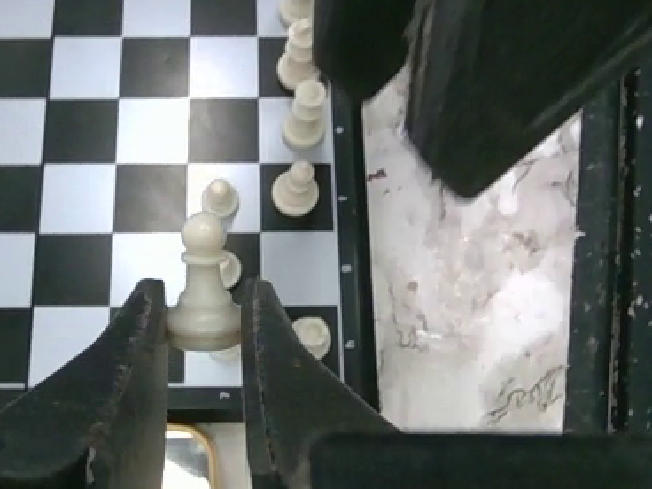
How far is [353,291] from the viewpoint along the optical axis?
32.4 centimetres

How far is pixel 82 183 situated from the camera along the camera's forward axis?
0.323 meters

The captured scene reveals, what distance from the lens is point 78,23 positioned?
0.342 metres

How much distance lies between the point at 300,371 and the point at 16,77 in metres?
0.286

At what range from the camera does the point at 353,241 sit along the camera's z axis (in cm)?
33.0

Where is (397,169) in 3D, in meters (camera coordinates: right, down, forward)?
(0.032, -0.035, 0.358)

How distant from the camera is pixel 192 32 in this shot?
0.347 m

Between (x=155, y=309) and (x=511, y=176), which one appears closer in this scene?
(x=155, y=309)

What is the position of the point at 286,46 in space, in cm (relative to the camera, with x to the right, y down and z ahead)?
(-1.8, -8.8, 33.8)

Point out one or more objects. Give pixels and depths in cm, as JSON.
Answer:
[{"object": "cream pawn", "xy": [206, 291], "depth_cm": 13.6}, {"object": "chequered board", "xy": [71, 123], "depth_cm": 32.9}]

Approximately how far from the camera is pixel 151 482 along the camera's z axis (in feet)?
0.326

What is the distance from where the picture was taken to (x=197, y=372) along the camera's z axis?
1.012ft

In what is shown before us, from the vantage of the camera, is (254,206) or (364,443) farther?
(254,206)

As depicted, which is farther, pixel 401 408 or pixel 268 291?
pixel 401 408

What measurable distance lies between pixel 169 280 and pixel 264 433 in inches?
9.63

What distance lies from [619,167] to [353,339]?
6.09 inches

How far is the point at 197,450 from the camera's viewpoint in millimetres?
303

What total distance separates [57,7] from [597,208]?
0.875ft
